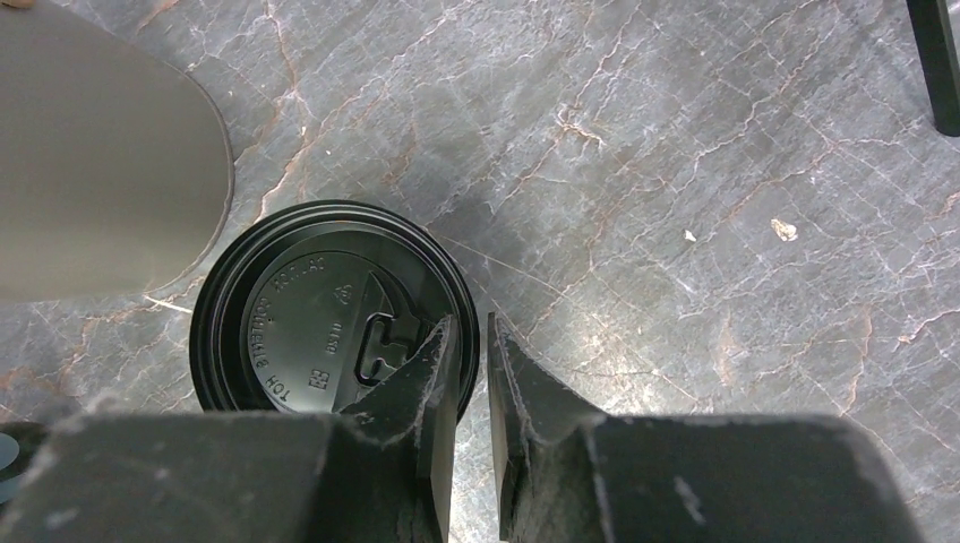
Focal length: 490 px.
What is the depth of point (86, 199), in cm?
14.7
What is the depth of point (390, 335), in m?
0.164
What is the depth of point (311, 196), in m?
0.203
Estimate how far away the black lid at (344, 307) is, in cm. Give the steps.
Real span ≈ 9.0 cm
Opposite edges: (197, 304), (474, 310)
Span in pixels = √((474 - 197)² + (310 - 304)²) = 277 px
Depth = focal length × real span / span in pixels = 490 × 9.0 / 277 = 15.9 cm
